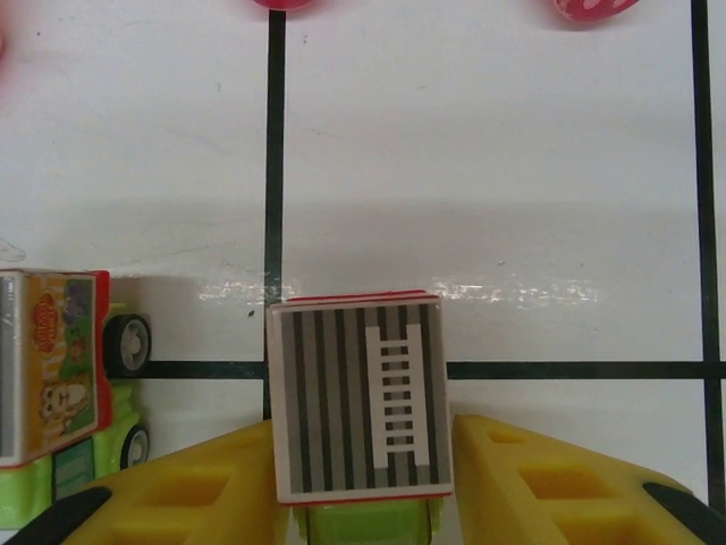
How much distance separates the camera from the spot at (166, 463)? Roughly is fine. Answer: about 7 centimetres
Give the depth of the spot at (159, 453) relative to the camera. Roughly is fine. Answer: about 10 centimetres
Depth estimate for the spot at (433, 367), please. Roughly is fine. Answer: about 6 centimetres
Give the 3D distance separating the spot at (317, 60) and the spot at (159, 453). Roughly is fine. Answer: about 10 centimetres
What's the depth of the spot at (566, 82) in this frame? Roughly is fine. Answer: about 10 centimetres
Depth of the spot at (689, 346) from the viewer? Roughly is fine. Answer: about 10 centimetres
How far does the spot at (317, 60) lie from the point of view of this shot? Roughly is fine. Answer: about 10 centimetres
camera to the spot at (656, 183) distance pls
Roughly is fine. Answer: about 10 centimetres
